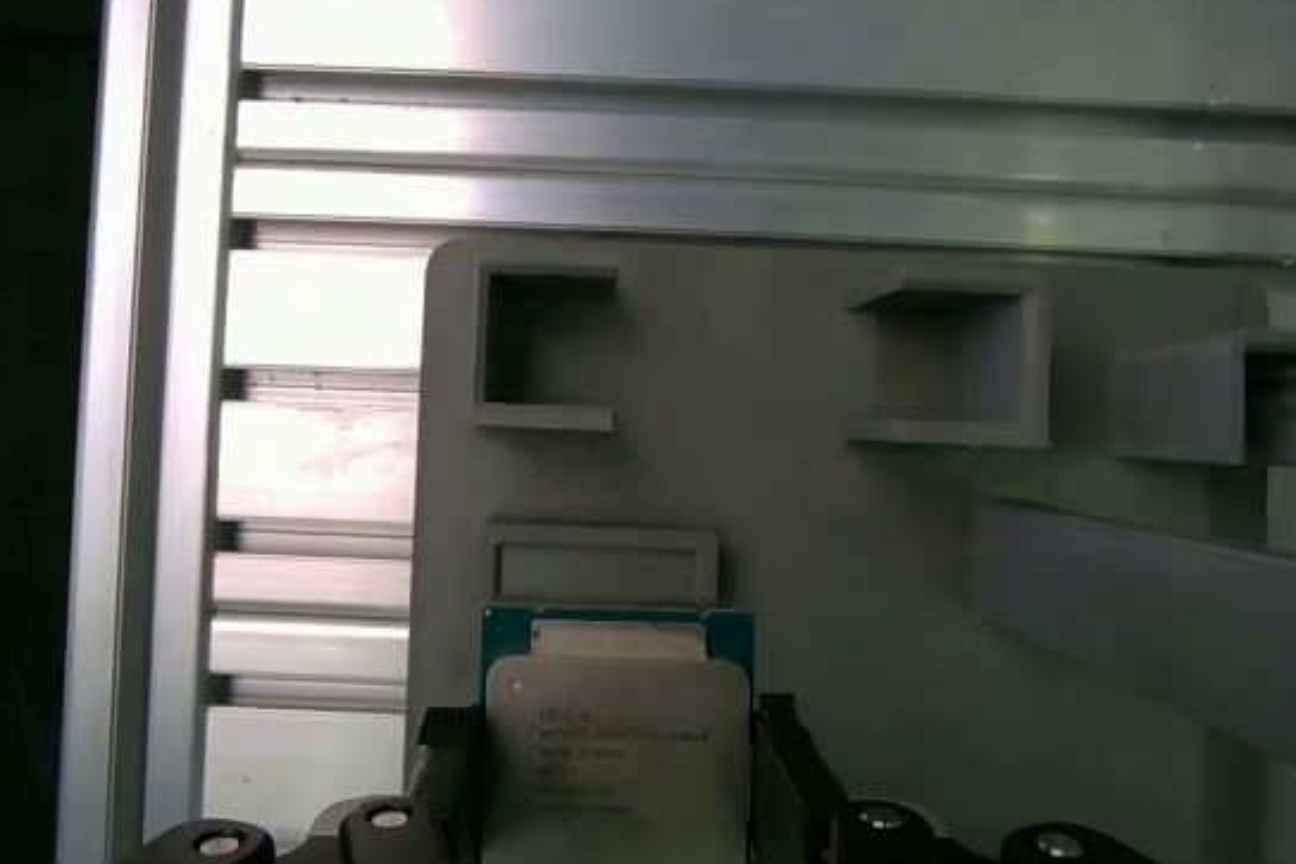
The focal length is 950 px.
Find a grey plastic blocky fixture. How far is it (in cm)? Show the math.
Location: (1237, 398)
Edge pixels: (1218, 336), (1218, 462)
Apparent size = 462 − 336 = 126 px
Actual size ≈ 2.8 cm
Distance from the camera = focal length × actual size ÷ apparent size = 950 × 2.8 ÷ 126 = 21.1 cm
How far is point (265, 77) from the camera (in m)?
0.254
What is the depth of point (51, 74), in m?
1.104
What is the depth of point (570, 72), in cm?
25.2
